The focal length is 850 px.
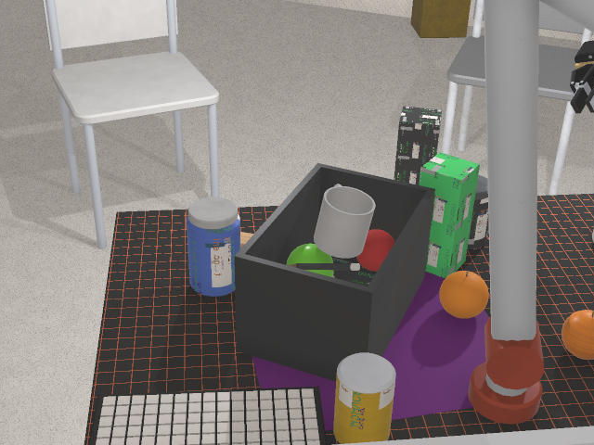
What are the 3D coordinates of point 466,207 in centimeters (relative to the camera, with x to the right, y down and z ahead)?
(27.5, -2.5, 137.2)

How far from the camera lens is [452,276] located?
131.0 cm

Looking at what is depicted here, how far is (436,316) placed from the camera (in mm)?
1330

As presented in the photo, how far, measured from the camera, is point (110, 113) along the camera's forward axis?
2459 mm

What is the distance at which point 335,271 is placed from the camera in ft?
4.324

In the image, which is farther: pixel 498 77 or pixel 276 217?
pixel 276 217

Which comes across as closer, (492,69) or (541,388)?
(492,69)

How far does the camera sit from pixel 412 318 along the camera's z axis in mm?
1325

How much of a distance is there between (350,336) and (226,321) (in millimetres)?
244

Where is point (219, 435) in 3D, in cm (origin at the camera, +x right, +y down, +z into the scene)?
(-9.9, 27.3, 108.8)

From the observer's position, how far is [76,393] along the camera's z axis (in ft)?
6.994

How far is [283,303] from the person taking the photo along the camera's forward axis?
3.832 ft

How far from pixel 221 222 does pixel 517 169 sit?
1.631 ft

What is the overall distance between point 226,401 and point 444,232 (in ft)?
1.526

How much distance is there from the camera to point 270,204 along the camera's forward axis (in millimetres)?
2932

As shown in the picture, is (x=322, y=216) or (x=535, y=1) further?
(x=322, y=216)

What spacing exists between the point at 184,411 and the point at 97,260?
1.577m
